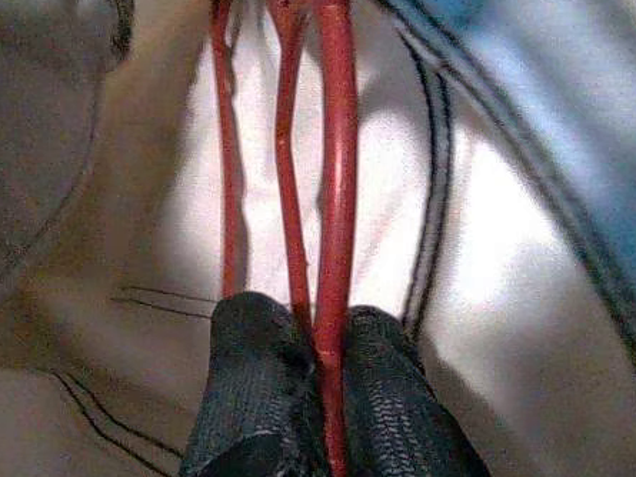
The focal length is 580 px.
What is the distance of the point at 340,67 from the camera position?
0.260 feet

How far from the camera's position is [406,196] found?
0.353ft

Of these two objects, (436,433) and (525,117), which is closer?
(436,433)

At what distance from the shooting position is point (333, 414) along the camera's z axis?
0.259ft

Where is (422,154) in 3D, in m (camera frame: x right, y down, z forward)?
(0.018, -0.015, 0.105)

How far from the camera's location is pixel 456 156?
10.0 centimetres

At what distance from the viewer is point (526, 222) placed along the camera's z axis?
9.4cm

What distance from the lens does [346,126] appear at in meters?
0.08

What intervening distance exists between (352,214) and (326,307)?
0.045 ft

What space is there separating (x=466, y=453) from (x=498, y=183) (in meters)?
0.05

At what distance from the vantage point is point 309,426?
0.209 feet

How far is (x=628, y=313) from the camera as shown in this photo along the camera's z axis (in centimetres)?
7.9

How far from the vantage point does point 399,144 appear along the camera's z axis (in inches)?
4.29

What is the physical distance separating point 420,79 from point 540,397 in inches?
2.22

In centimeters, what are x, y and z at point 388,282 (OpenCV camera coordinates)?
(1.3, 0.8, 10.9)

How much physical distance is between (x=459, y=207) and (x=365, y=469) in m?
0.05

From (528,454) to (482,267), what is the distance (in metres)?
0.03

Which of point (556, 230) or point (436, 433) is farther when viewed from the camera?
point (556, 230)

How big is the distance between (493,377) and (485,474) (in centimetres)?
3.5

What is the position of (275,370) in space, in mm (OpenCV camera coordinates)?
(-5, 16, 69)

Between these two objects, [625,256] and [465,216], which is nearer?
[625,256]
